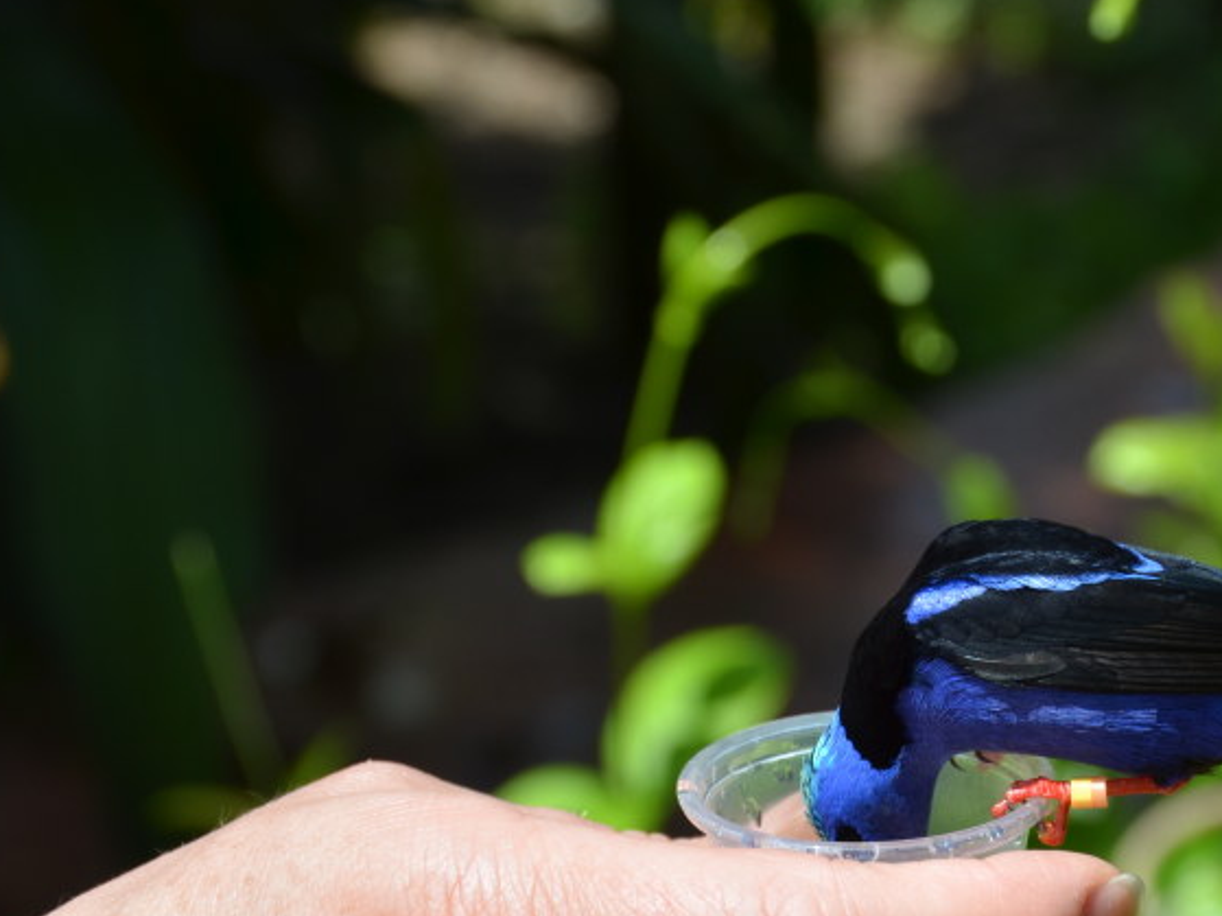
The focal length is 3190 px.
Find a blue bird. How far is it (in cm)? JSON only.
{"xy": [1100, 683], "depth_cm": 35.3}
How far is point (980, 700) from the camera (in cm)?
35.9
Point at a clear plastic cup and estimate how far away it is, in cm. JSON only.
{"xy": [777, 818], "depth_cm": 39.9}
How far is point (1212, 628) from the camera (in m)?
0.35
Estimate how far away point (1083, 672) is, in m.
0.35
